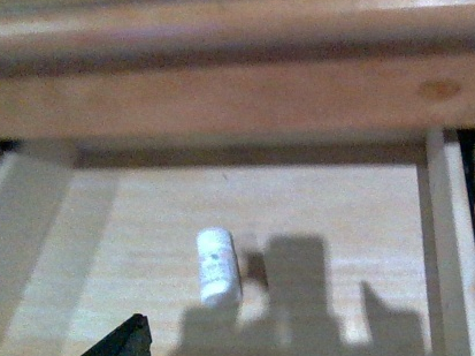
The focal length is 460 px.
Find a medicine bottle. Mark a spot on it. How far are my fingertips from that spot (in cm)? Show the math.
Where the fingertips would meet: at (331, 333), depth ≈ 10.0 cm
Medicine bottle: at (217, 267), depth ≈ 32.0 cm
Ahead = object depth − fingertip depth = 32.0 − 10.0 = 22.0 cm
Right of the fingertips ≈ -6.2 cm
Down from the fingertips ≈ 0.4 cm
Total distance = √(ahead² + right² + down²) = √(22.0² + (-6.2)² + 0.4²) = 22.9 cm
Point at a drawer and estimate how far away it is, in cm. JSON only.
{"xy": [451, 295], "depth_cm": 28.6}
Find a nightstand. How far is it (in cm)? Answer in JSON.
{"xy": [274, 86], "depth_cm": 23.8}
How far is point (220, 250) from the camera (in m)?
0.327
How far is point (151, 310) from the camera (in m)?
0.354
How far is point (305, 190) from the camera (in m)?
0.397
